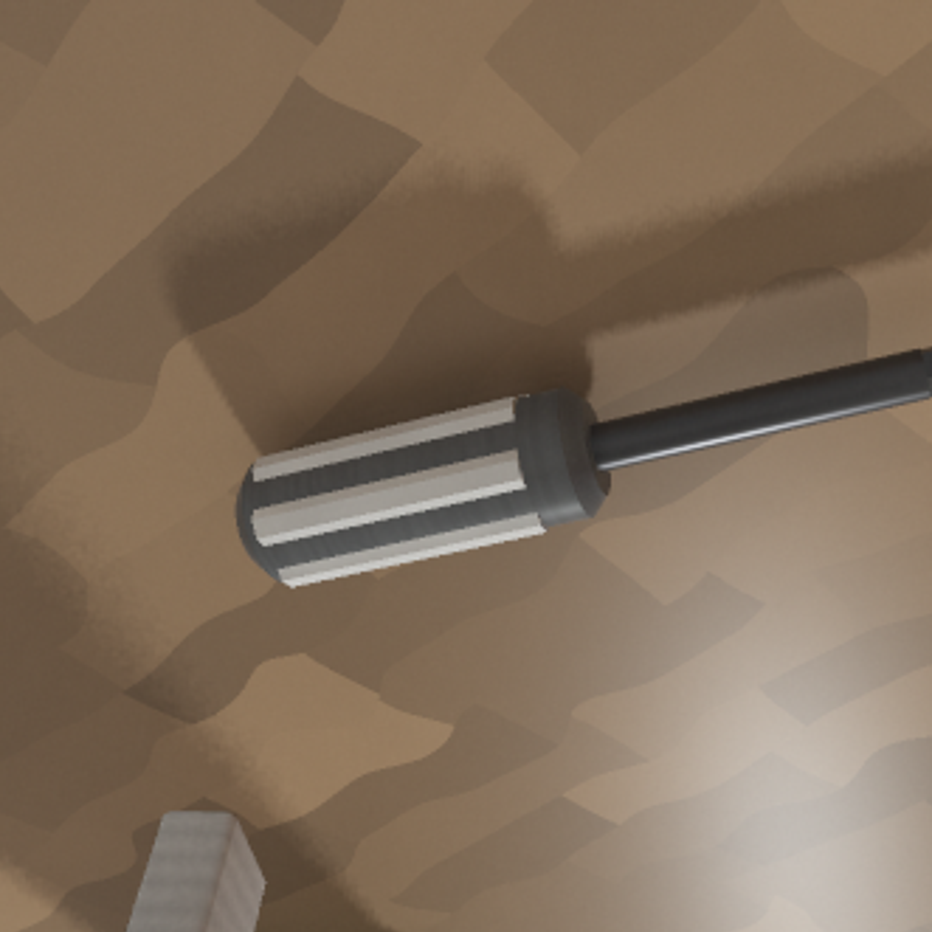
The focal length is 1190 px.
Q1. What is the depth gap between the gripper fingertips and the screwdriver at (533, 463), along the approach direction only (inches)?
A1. ~2.6 in

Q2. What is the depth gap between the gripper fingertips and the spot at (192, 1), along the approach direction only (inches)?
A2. ~3.4 in

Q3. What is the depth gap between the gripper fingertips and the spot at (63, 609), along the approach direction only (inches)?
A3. ~3.3 in

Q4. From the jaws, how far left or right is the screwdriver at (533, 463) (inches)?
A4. Left by 0.6 in

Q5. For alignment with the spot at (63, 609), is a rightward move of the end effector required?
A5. No

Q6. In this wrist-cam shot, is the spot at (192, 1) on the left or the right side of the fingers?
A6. Left

